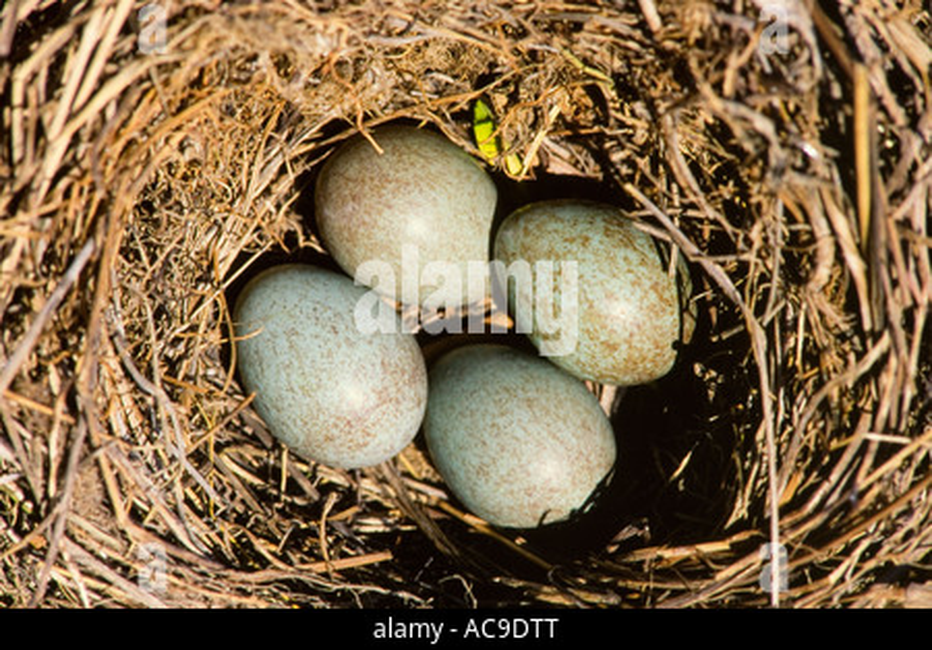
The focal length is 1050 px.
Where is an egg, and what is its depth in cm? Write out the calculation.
Location: (326, 369)
Opposite edges: (251, 280), (398, 452)
Size in the image = √((398 − 251)² + (452 − 280)²) = 226 px
True size ≈ 2.8 cm
Depth = focal length × true size ÷ size in the image = 1050 × 2.8 ÷ 226 = 13.0 cm
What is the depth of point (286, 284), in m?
0.133
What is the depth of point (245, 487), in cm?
13.7
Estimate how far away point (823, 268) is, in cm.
11.6
